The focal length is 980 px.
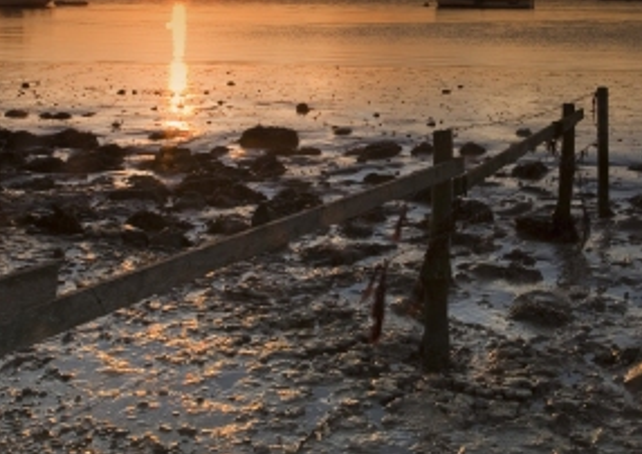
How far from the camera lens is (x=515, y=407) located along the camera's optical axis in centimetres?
756

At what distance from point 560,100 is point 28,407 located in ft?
90.8

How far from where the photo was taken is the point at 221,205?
49.0 ft

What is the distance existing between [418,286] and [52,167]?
9.90 m

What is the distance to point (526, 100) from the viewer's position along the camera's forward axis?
3226 cm

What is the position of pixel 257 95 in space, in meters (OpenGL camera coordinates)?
(-2.18, 4.49, -33.47)

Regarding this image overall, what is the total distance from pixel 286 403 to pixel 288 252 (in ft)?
15.1

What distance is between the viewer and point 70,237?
42.7ft

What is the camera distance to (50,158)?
1843 cm

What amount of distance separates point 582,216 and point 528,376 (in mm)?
6689

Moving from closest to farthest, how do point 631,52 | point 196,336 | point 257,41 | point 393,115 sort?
point 196,336
point 393,115
point 631,52
point 257,41

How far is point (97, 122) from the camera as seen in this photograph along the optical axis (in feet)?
85.0

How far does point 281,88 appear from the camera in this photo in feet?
118

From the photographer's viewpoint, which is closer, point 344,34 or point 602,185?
point 602,185

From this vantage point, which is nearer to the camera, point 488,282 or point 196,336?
point 196,336

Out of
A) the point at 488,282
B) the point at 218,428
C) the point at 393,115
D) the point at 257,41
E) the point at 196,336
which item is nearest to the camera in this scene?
the point at 218,428

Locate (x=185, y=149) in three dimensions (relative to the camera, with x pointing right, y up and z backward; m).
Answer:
(-2.77, 1.59, -20.17)

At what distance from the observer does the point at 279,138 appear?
21.3 m

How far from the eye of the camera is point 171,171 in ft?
59.4

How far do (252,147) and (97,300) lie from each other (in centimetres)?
1691

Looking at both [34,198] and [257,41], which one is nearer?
[34,198]

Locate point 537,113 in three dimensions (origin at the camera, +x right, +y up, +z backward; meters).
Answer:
(6.44, 3.37, -28.82)

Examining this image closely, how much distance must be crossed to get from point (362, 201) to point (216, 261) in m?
1.92
